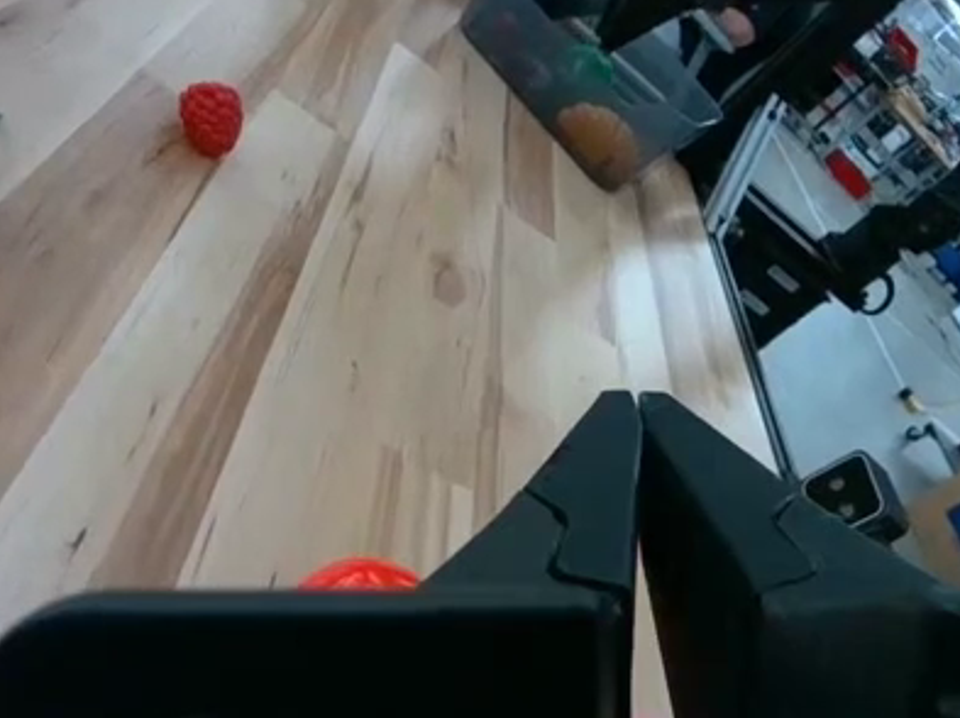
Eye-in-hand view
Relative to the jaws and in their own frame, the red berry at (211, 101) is 0.151 m to the left, 0.022 m up and 0.212 m forward.
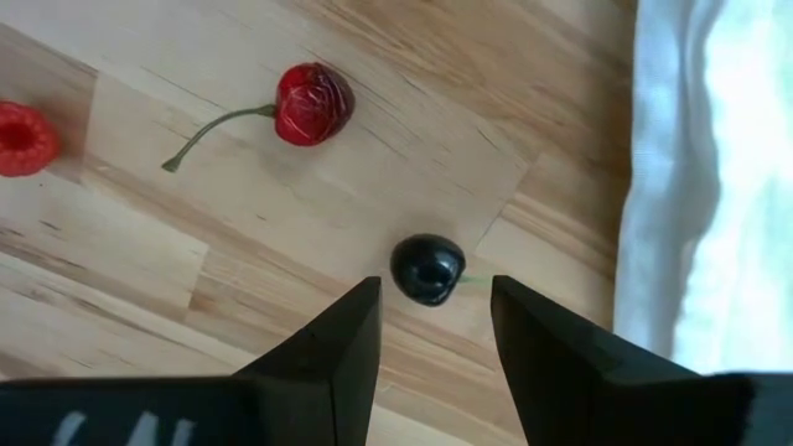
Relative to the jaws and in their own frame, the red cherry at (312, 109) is 0.037 m to the left, 0.046 m up and 0.022 m forward.
